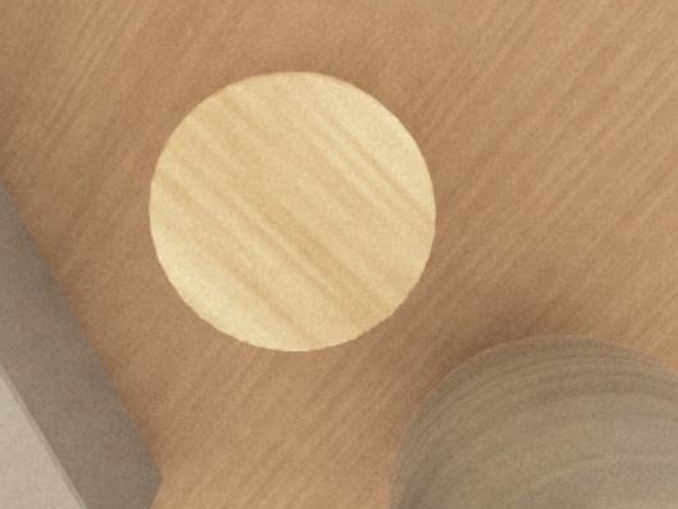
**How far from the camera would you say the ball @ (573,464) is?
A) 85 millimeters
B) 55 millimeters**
A) 85 millimeters

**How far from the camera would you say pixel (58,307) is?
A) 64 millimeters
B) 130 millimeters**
B) 130 millimeters

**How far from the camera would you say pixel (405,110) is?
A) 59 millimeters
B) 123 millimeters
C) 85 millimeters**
B) 123 millimeters

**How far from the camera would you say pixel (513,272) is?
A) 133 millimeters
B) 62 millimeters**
A) 133 millimeters

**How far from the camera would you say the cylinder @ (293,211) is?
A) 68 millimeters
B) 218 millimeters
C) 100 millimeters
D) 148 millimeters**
C) 100 millimeters

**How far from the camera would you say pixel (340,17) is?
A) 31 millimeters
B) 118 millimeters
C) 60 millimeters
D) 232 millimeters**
B) 118 millimeters

